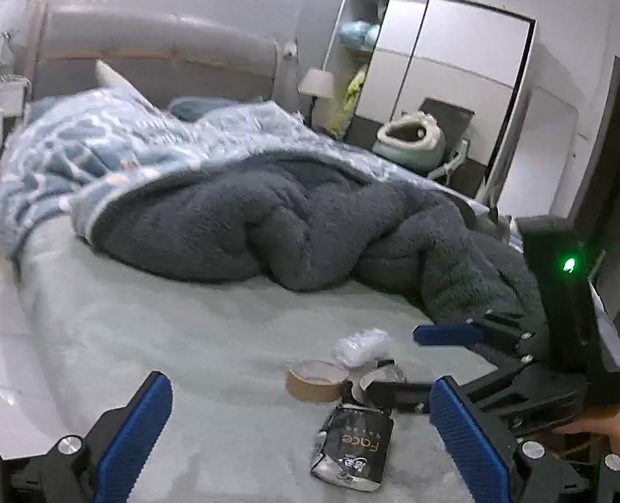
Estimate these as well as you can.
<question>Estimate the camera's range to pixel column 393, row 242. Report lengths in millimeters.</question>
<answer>Looking through the camera, pixel column 393, row 242 is about 459 millimeters away.</answer>
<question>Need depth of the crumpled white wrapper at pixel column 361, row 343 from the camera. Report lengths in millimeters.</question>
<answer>As far as I can tell, the crumpled white wrapper at pixel column 361, row 343 is 331 millimeters from the camera.</answer>
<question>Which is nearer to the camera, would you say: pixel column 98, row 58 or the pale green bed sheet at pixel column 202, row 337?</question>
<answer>Measured from the camera, the closer of pixel column 98, row 58 and the pale green bed sheet at pixel column 202, row 337 is the pale green bed sheet at pixel column 202, row 337.</answer>
